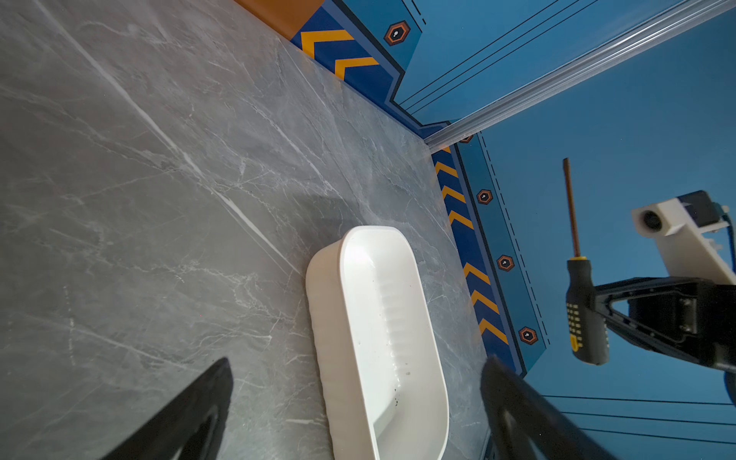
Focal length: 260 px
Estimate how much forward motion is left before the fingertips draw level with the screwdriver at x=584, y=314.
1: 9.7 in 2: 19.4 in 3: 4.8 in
3
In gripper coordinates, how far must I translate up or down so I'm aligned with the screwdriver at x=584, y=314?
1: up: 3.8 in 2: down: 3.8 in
2
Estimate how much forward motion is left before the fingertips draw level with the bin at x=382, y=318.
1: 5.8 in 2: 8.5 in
2
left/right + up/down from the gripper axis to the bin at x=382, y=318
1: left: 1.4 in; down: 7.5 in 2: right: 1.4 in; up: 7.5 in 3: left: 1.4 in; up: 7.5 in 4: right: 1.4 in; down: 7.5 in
4
